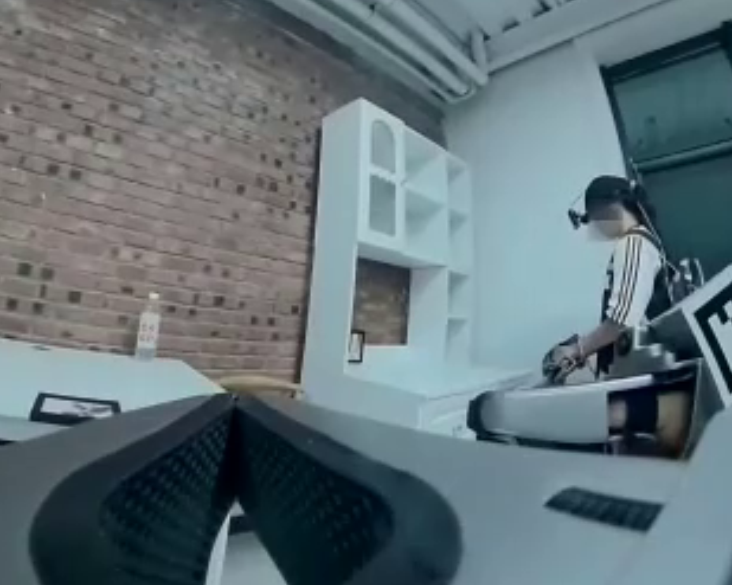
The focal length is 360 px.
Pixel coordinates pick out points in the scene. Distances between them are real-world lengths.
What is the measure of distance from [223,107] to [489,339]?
2.064 m

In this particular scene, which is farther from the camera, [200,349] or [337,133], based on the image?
[337,133]

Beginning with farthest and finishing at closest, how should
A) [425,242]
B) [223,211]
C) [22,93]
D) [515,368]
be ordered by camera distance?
[515,368]
[425,242]
[223,211]
[22,93]

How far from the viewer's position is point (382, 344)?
2035 mm

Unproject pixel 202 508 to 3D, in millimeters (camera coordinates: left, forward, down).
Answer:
(39, 86, 60)

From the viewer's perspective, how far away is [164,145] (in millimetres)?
1113

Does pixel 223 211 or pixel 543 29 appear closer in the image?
pixel 223 211

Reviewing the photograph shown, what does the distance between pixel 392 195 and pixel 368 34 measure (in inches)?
42.11

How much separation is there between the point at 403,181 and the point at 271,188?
627mm

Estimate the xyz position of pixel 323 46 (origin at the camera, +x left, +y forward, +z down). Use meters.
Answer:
(0.165, 1.768, -1.406)

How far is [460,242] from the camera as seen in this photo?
7.077ft

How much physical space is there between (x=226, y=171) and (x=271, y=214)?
0.919 feet

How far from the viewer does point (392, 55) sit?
6.567 feet

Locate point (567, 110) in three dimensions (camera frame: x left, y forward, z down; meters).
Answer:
(-1.384, 2.166, -1.082)

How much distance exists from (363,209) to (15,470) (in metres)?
1.478

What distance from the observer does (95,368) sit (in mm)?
807

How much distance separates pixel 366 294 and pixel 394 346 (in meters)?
0.316

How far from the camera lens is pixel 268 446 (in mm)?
93

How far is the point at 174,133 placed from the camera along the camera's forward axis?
3.732 ft

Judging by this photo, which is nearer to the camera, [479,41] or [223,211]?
[223,211]

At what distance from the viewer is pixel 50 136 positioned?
2.598ft

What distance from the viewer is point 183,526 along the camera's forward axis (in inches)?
3.01

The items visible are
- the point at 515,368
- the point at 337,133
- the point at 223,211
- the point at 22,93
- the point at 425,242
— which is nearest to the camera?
the point at 22,93
